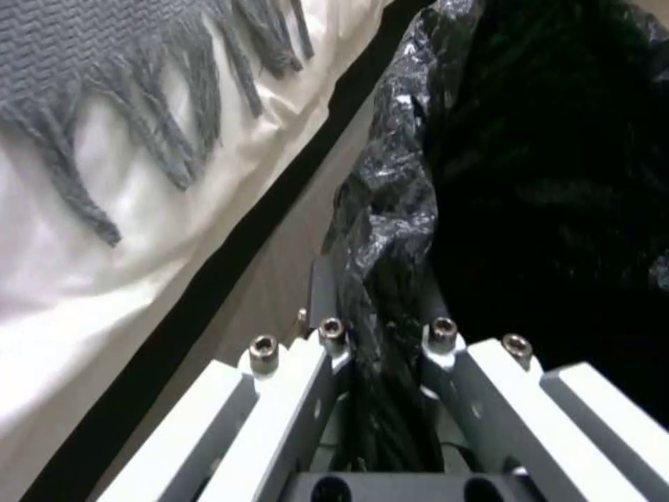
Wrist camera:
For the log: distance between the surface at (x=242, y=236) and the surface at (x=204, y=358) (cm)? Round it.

That's roughly 14 centimetres.

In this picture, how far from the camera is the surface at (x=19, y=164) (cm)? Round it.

About 23 centimetres from the camera.

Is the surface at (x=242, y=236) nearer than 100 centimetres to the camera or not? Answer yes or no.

yes

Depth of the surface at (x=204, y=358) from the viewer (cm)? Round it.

Around 46 centimetres.

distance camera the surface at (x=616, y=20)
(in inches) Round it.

The depth is 6 inches.

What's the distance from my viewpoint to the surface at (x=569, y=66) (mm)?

Approximately 162 millimetres.

